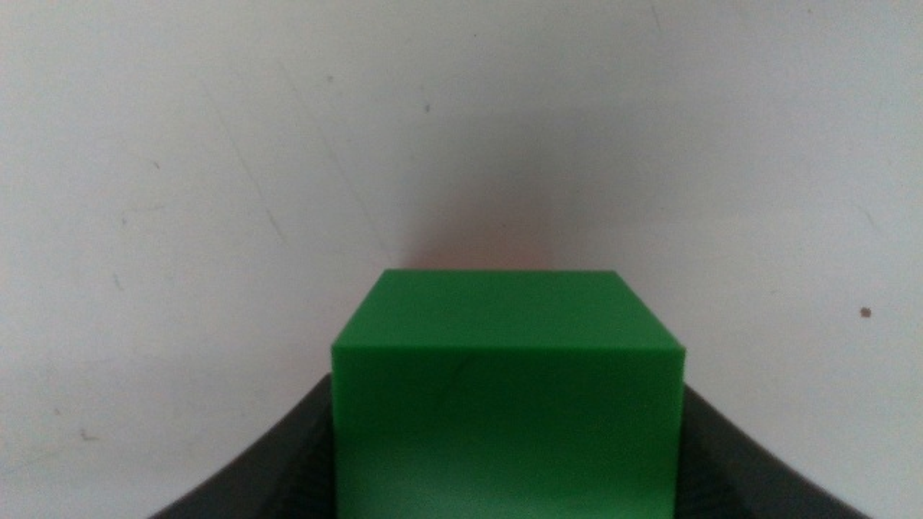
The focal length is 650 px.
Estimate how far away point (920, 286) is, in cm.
19.7
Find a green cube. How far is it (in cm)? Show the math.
Location: (508, 369)
Endpoints: (333, 394), (681, 394)
Size in pixels = 681 - 333 = 348 px
Physical size ≈ 4.9 cm
Distance = focal length · physical size / size in pixels = 650 · 4.9 / 348 = 9.2 cm
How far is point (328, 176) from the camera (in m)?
0.187
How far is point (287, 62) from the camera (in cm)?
18.4
